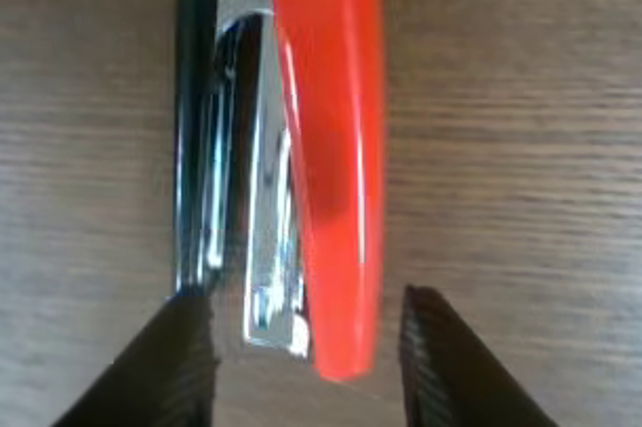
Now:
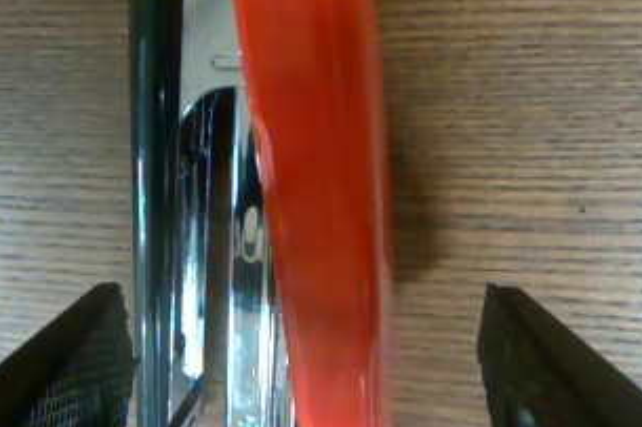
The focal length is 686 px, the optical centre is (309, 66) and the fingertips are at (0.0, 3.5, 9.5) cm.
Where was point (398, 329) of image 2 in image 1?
[391, 228]
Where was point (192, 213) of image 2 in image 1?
[218, 127]
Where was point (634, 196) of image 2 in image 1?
[583, 112]
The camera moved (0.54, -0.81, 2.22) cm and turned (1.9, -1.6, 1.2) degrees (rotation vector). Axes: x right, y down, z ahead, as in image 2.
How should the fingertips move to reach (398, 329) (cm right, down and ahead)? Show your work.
Match in image 1: (391, 228)
Lens distortion: small
Corrected for the turn = (391, 228) rotated by (-1.9, 1.6, -1.2) degrees = (415, 251)
Disparity in y = 251 - 329 = -78 px
Pixels from centre = 251 - 66 = 185 px
Depth = (focal length * move down - pixels from centre * move ahead) / disparity = (686 * (-0.81) - 185 * 2.22) / (-78) = (-555.66 - 410.7) / (-78) = -966.36 / (-78) = 12.4 cm
Right of the camera = (x - centre x) * depth / focal length = (398 - 309) * 12.4 / 686 = 1.6 cm
Down from the camera = (y - centre y) * depth / focal length = (329 - 66) * 12.4 / 686 = 4.8 cm
From the fingertips = (right, down, depth) - fingertips = (1.6, 4.8, 12.4) - (0.0, 3.5, 9.5) = (1.6, 1.3, 2.9) cm
If I closed now, would that point be between the fingertips? no
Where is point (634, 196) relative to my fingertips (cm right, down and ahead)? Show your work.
Match in image 1: (583, 112)
Lens distortion: small
Corrected for the turn = (583, 112) rotated by (-1.9, 1.6, -1.2) degrees = (607, 130)
Disparity in y = 130 - 196 = -66 px
Pixels from centre = 130 - 66 = 64 px
Depth = (focal length * move down - pixels from centre * move ahead) / disparity = (686 * (-0.81) - 64 * 2.22) / (-66) = (-555.66 - 142.08) / (-66) = -697.74 / (-66) = 10.6 cm
Right of the camera = (x - centre x) * depth / focal length = (634 - 309) * 10.6 / 686 = 5.0 cm
Down from the camera = (y - centre y) * depth / focal length = (196 - 66) * 10.6 / 686 = 2.0 cm
From the fingertips = (right, down, depth) - fingertips = (5.0, 2.0, 10.6) - (0.0, 3.5, 9.5) = (5.0, -1.5, 1.1) cm
If I closed now, would that point be between the fingertips? no
